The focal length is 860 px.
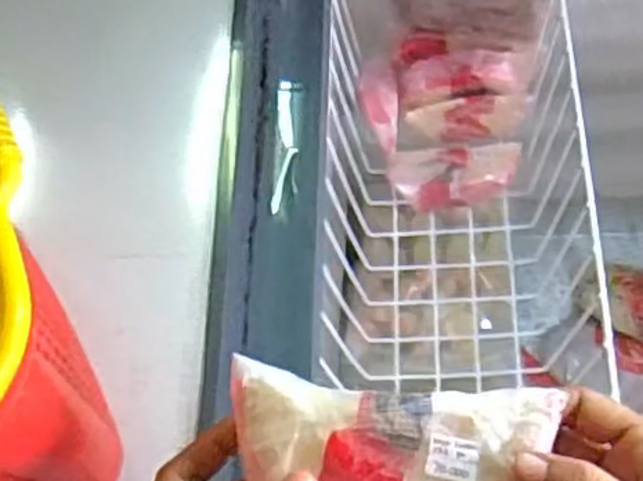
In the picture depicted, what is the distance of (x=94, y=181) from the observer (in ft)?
4.10

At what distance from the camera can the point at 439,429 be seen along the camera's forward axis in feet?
1.10

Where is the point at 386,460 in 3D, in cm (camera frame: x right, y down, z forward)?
(2.6, 8.6, 33.1)

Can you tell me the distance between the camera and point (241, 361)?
35.5cm

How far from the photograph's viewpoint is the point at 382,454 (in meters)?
0.33

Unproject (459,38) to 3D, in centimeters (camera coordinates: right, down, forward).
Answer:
(13.4, -19.5, 82.4)

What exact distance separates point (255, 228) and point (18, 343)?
32.7 cm

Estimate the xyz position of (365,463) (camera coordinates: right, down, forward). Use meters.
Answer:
(0.018, 0.087, 0.331)

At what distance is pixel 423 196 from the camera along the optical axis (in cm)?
84.2

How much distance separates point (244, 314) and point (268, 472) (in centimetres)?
25.2

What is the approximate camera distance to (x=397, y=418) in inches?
13.21

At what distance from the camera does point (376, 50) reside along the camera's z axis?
0.88 meters

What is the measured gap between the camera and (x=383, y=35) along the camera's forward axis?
34.15 inches

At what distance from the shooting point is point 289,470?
332 millimetres

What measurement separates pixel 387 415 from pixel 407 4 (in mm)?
586
